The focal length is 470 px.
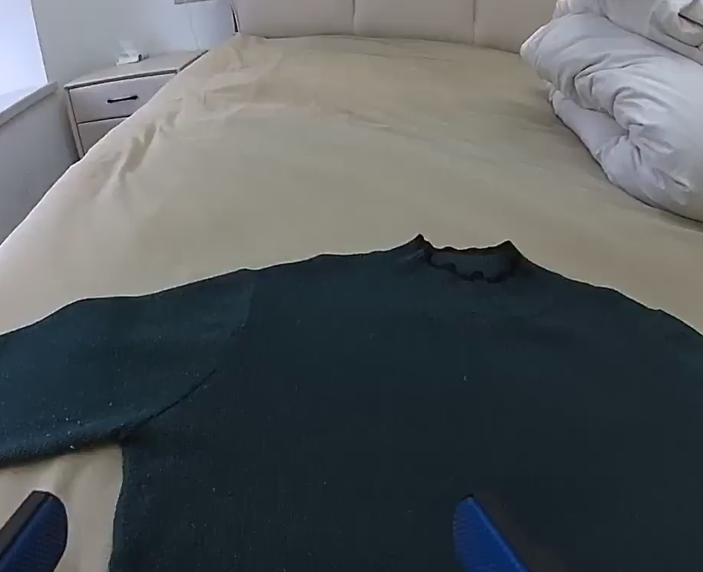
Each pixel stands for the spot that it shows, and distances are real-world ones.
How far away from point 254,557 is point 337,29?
5.555 ft

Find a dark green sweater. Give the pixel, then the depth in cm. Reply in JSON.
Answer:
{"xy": [373, 407], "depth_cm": 26.6}

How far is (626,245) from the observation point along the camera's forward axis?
490 millimetres

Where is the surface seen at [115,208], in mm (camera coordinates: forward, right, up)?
(462, -251, 91)

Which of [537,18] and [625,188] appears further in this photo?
[537,18]

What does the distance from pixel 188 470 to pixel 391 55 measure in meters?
1.357

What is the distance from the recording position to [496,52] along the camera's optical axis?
1.493 meters

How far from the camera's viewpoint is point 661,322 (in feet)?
1.222

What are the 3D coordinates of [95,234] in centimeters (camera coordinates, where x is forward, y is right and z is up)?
(41.8, -25.1, 5.9)

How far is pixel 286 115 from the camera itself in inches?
28.97

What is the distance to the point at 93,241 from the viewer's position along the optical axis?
41.0cm

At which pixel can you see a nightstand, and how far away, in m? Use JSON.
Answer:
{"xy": [126, 93], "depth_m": 1.471}

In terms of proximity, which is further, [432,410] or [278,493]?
[432,410]

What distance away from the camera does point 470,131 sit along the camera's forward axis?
744mm

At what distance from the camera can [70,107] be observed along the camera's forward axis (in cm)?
147.6

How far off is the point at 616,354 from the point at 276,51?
50.52 inches

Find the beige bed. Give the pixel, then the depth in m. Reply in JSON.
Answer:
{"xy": [296, 162], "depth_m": 0.569}

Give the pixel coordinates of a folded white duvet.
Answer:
[679, 124]

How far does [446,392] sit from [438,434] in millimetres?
35

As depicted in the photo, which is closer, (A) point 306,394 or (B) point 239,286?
(A) point 306,394

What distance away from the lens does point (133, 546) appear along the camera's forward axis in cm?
18.3
